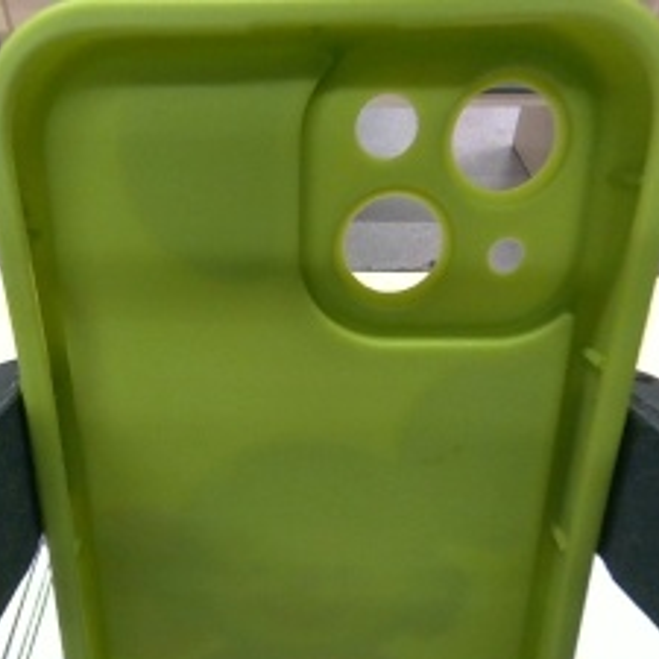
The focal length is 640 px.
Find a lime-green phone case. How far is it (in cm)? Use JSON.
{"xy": [323, 446], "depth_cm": 8.4}
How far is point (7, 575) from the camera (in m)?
0.07
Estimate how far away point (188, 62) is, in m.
0.07
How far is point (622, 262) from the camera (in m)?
0.07
